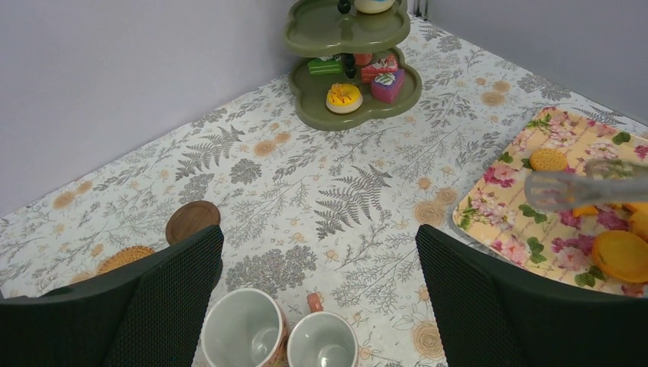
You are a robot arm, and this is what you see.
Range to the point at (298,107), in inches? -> It's roughly 25.1 in from the lens.
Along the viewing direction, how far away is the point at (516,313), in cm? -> 7.4 cm or so.
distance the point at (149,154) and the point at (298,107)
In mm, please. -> I get 310 mm.
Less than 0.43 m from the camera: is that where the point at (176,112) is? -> No.
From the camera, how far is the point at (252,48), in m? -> About 0.672 m.
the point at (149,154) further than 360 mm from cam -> Yes.
